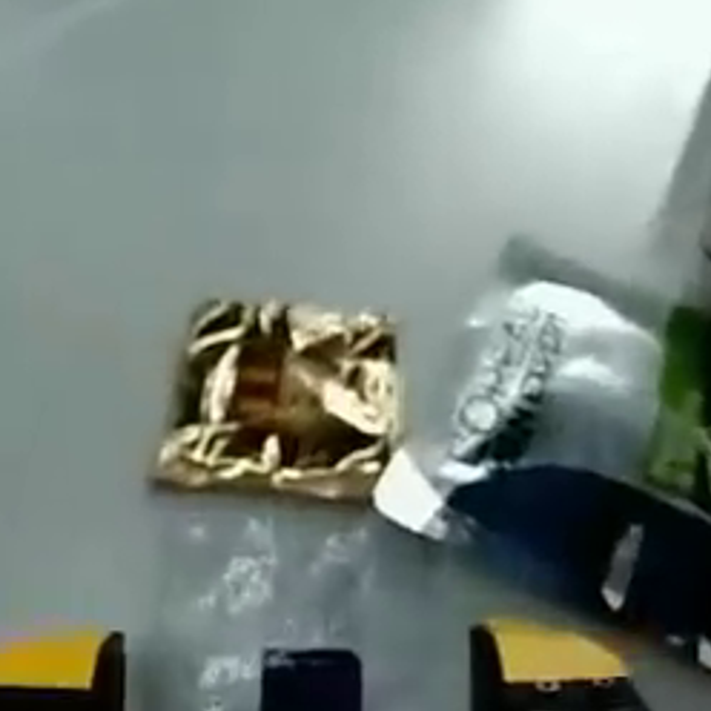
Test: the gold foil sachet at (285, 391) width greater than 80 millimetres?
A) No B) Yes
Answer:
A)
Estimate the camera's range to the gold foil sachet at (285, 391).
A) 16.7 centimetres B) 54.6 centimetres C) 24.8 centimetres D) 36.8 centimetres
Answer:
A)
